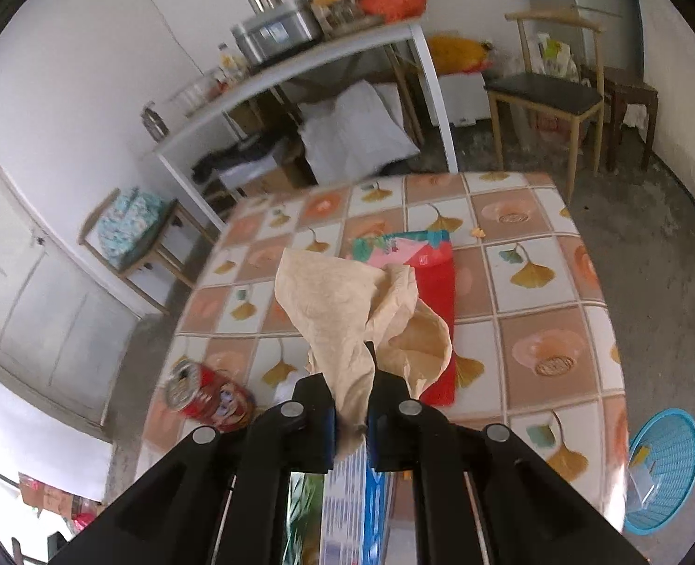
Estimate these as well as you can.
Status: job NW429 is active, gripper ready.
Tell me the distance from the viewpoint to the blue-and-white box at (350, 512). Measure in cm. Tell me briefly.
Depth: 15.8 centimetres.
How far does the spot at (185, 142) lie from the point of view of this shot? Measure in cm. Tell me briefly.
Around 151.2 centimetres.
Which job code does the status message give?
NW429
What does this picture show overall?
A black gripper holds a crumpled beige piece of material over a table with a checkered leaf pattern, with chairs and a cluttered white table in the background.
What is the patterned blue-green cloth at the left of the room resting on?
It is resting on a wooden chair.
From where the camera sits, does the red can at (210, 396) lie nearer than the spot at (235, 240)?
Yes.
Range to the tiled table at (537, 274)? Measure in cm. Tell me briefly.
Somewhere near 26.5 centimetres.
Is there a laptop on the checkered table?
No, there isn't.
